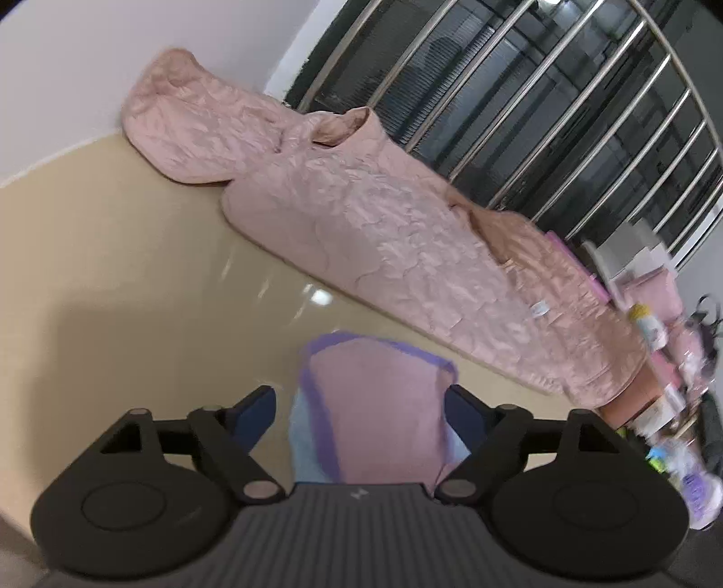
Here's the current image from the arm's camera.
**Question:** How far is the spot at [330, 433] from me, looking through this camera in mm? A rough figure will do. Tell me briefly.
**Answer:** Around 198 mm.

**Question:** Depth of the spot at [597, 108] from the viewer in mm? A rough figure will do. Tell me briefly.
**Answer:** About 656 mm from the camera.

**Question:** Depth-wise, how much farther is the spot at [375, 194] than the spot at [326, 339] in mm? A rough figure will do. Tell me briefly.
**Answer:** 272 mm farther.

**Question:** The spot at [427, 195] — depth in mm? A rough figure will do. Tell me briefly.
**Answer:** The camera is 726 mm from the spot at [427, 195].

